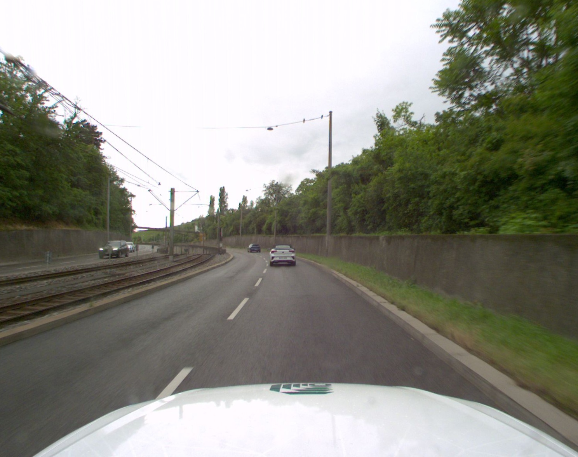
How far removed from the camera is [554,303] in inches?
193

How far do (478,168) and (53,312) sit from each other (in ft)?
35.5

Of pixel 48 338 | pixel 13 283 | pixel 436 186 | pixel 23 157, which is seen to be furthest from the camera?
pixel 23 157

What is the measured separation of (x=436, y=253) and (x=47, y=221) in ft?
143

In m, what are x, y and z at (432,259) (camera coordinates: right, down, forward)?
(3.65, 0.80, 9.46)

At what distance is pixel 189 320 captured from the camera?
7611 mm

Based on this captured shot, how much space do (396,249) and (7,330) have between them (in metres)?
10.6

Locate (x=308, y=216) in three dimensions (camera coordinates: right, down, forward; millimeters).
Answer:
(2382, -1416, 45496)

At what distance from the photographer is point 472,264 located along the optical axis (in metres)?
7.33

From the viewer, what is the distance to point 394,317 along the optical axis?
7.15 metres

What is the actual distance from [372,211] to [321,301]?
11.8m

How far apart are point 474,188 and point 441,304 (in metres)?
4.63

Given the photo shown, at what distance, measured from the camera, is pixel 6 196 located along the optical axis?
2978cm

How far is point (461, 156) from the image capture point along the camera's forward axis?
1083 centimetres

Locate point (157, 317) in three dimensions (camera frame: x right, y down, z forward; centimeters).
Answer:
(-275, 185, 790)

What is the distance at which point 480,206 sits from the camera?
9.94 m

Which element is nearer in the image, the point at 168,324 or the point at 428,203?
the point at 168,324

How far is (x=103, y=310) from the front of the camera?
8.88 meters

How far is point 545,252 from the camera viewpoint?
205 inches

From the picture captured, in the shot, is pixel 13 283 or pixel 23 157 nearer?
pixel 13 283

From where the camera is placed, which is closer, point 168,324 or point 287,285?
point 168,324

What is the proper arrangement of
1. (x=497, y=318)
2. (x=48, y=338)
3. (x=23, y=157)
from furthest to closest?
(x=23, y=157) > (x=48, y=338) > (x=497, y=318)

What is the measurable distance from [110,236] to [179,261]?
33.2 metres
